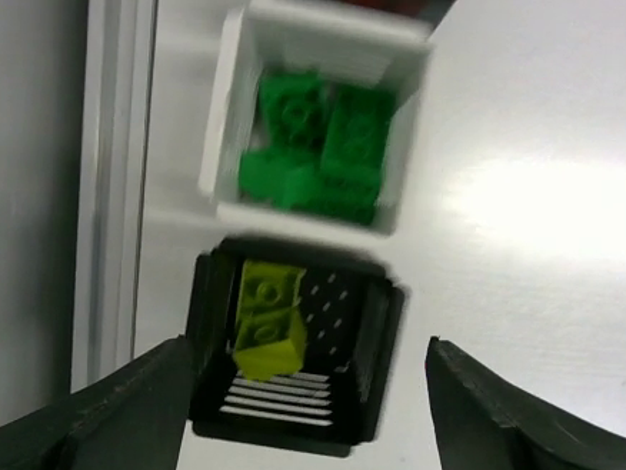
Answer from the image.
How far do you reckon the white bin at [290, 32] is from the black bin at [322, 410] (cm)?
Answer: roughly 16.9 cm
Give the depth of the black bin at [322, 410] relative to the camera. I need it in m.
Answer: roughly 0.268 m
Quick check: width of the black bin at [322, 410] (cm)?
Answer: roughly 8.3 cm
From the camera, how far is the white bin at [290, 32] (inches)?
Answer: roughly 8.9 in
